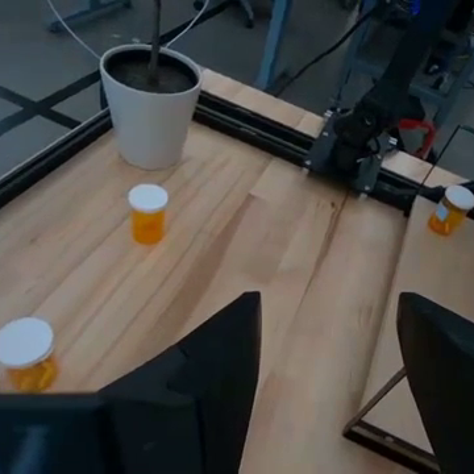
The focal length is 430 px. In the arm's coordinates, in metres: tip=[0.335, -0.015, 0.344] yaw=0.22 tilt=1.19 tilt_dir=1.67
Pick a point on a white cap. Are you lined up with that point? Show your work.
White cap: at (23, 342)
Going straight down, the gripper lands: below the picture
Offset right in the picture ≈ -0.172 m
Offset up in the picture ≈ 0.140 m
Picture right, in the arm's axes = (cos(yaw), sin(yaw)) = (cos(0.22), sin(0.22)) = (0.976, 0.218)
Picture up, in the arm's axes = (-sin(yaw), cos(yaw)) = (-0.218, 0.976)
Move = offset right * picture right + offset up * picture up = -0.172 * (0.976, 0.218) + 0.140 * (-0.218, 0.976) = (-0.198, 0.099) m
Goal = tip + move = (0.335, -0.015) + (-0.198, 0.099) = (0.137, 0.084) m
Length of the move = sqrt((-0.198)^2 + 0.099^2) = 0.221 m
Lined up (within 0.02 m)? 0.221 >= 0.02, so no
